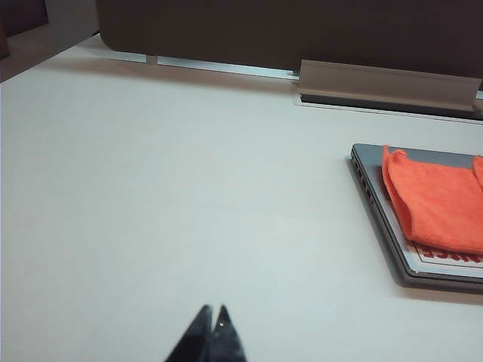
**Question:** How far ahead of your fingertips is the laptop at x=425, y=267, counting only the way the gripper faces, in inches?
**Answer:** 6.0 in forward.

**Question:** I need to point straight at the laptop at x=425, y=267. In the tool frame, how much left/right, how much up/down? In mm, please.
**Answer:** It's 154 mm to the right and 121 mm down.

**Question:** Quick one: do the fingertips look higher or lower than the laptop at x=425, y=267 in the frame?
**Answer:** The fingertips are lower in the frame.

